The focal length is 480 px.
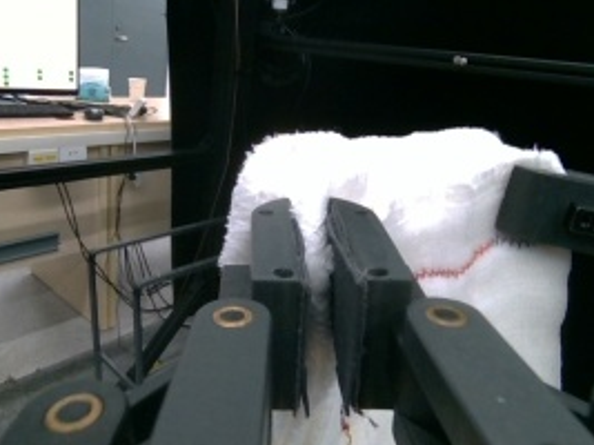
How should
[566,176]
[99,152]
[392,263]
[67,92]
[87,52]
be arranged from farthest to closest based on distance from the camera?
[87,52]
[67,92]
[99,152]
[566,176]
[392,263]

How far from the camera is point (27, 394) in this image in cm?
133.7

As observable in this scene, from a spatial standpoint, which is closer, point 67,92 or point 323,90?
point 323,90

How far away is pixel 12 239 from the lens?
1.32m

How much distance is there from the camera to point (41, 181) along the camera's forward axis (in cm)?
99.5

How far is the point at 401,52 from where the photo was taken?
1.08m

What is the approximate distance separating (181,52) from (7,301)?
1205 mm

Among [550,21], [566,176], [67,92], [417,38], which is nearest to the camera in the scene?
[566,176]

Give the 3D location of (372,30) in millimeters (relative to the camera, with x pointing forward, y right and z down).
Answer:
(1184, 182, -469)

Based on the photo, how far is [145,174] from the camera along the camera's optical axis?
158.0 centimetres

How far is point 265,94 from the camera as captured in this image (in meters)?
1.40

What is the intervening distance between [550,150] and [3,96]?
1560 mm

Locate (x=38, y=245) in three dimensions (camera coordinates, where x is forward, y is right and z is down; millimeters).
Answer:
(1391, -775, 71)

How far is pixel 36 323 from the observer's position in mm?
1647

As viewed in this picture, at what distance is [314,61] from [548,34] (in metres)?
0.56

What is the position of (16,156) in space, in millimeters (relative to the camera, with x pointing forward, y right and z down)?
(1234, -753, -176)

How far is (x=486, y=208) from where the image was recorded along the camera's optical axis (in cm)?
16.7

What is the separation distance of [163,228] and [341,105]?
2.651 feet

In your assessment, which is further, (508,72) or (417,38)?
(417,38)

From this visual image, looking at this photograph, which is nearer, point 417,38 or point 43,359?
point 417,38

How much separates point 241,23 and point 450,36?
524 mm

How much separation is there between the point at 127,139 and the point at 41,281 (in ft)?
2.80

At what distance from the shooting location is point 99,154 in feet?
4.67
